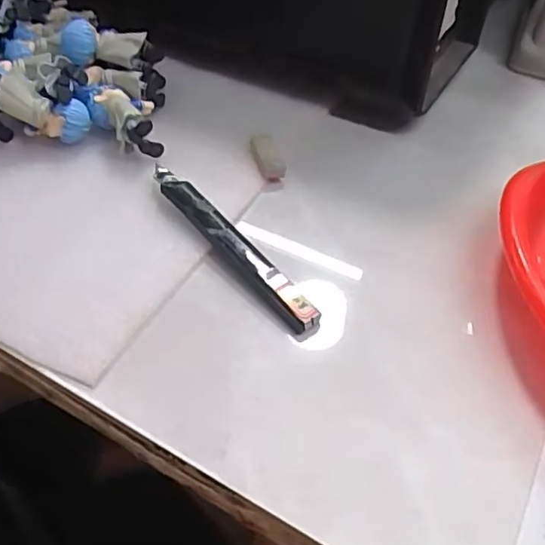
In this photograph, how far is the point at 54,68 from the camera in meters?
0.36

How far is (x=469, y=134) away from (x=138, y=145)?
21.8cm

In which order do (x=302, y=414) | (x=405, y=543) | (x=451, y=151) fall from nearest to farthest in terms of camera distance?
1. (x=405, y=543)
2. (x=302, y=414)
3. (x=451, y=151)

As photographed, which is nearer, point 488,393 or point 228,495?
point 228,495

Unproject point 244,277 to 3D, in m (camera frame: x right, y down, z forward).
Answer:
(-0.015, 0.003, 0.295)

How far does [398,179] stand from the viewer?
36.1cm

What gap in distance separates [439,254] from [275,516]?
0.545 feet

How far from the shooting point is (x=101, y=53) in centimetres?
38.3

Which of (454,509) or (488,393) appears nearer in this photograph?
(454,509)

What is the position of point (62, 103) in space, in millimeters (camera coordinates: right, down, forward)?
(-130, -104, 354)

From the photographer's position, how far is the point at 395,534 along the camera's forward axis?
0.726 ft

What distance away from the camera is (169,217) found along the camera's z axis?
12.85 inches

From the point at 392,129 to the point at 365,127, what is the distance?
0.02 m

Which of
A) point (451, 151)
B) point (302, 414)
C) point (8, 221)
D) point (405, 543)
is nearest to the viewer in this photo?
point (405, 543)

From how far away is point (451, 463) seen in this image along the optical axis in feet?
0.78

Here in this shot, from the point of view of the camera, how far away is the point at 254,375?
26.6 centimetres

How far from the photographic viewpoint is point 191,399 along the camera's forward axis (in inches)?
10.08

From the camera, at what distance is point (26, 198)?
33.8 centimetres

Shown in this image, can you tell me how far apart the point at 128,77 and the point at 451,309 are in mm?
251

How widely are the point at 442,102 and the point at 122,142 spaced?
21.5 cm

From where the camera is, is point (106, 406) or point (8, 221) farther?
point (8, 221)

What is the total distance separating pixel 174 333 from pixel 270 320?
47mm

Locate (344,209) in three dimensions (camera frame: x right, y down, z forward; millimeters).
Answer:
(42, -38, 348)
